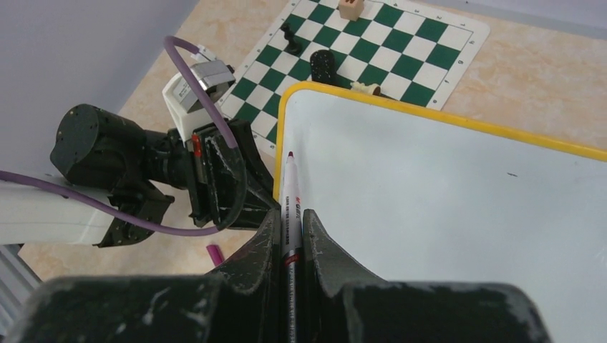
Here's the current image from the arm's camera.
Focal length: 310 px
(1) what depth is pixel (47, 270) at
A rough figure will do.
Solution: 517 millimetres
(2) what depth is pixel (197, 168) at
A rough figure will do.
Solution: 292 millimetres
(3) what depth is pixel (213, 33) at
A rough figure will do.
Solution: 596 millimetres
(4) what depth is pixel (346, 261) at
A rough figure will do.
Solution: 84 millimetres
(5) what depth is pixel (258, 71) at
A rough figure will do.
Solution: 535 millimetres
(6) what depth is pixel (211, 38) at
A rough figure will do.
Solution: 594 millimetres
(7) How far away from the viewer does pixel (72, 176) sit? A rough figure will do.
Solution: 273 millimetres
